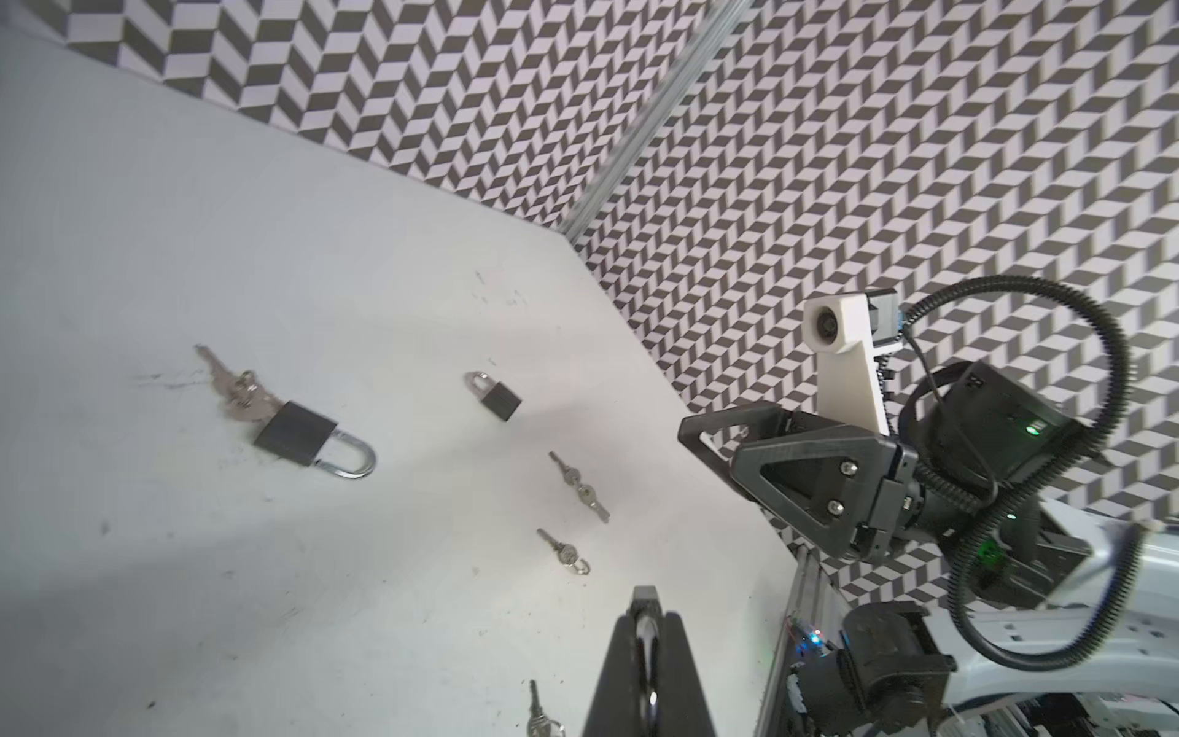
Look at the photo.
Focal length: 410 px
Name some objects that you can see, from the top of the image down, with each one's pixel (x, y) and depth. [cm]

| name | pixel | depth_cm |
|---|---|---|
| silver key | [247, 400] | 24.2 |
| silver key | [567, 554] | 34.1 |

